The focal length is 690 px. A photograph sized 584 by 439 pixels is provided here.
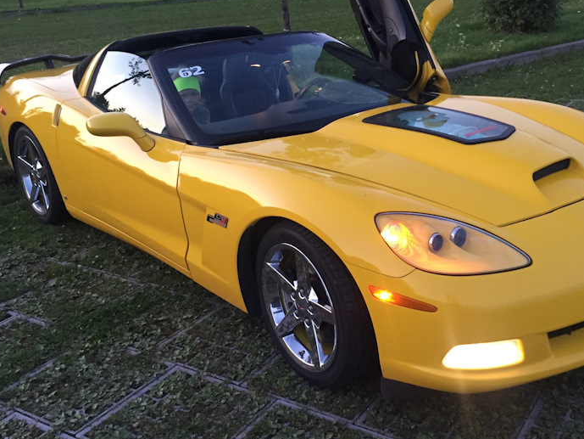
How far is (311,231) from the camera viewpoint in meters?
2.54

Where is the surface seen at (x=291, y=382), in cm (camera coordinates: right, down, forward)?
(0, 66, 283)

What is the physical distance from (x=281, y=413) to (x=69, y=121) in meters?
2.39

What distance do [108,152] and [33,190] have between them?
1404mm

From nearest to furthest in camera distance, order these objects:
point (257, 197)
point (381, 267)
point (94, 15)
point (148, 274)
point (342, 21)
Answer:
point (381, 267) → point (257, 197) → point (148, 274) → point (342, 21) → point (94, 15)

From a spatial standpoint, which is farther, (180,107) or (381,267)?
(180,107)

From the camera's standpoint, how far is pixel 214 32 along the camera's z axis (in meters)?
4.36

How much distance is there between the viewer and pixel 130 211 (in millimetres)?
3666

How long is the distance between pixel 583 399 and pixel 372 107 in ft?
5.69

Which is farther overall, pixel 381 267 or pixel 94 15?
pixel 94 15

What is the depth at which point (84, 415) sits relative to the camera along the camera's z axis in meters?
2.75

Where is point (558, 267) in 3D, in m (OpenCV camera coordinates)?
(0.88, 0.16, 2.25)

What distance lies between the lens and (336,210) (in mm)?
2496

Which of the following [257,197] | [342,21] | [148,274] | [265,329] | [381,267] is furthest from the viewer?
[342,21]

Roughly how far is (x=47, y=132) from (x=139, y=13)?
23.0 metres

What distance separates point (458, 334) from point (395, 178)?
70cm

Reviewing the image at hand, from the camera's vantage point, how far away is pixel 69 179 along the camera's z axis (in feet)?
14.0

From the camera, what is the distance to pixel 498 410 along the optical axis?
8.21ft

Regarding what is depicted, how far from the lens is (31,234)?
468 centimetres

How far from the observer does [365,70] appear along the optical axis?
3927 millimetres

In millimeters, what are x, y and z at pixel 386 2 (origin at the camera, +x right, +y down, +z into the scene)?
(601, -1371, 4294)

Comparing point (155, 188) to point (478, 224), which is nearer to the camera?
point (478, 224)

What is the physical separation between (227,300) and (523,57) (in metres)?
7.95
